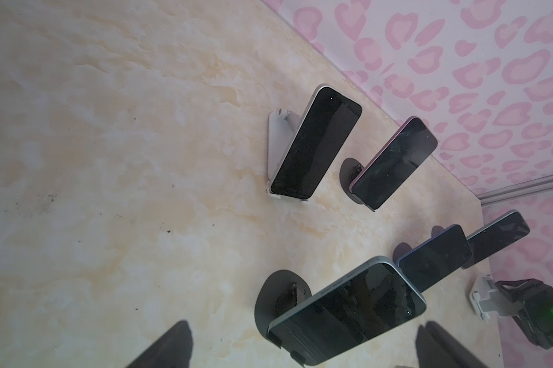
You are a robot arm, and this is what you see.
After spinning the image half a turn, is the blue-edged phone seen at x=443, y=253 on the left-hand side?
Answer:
Yes.
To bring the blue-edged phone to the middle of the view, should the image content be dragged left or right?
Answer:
Left.
